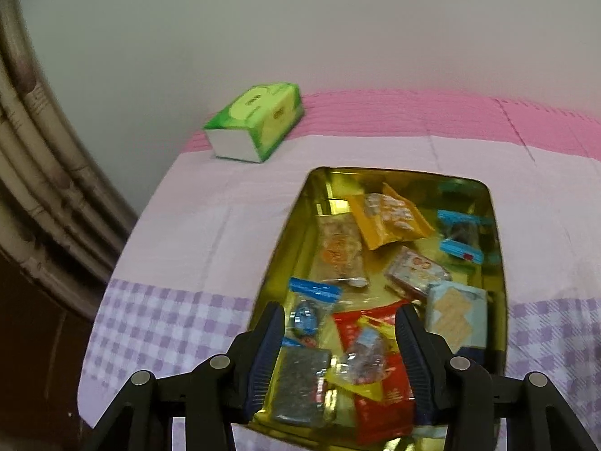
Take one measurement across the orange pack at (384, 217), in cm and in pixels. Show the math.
Physical size ≈ 5.5 cm
Endpoints: (358, 227), (415, 207)
Size in pixels = √((415 - 358)² + (227 - 207)²) = 60 px
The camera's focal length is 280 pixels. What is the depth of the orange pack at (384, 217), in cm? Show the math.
Depth = focal length × physical size / size in pixels = 280 × 5.5 / 60 = 25.7 cm
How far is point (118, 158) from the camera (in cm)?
61.0
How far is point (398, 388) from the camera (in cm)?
16.9
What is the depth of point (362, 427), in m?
0.162
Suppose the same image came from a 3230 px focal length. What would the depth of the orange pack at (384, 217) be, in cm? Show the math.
Depth = focal length × physical size / size in pixels = 3230 × 5.5 / 60 = 296.1 cm
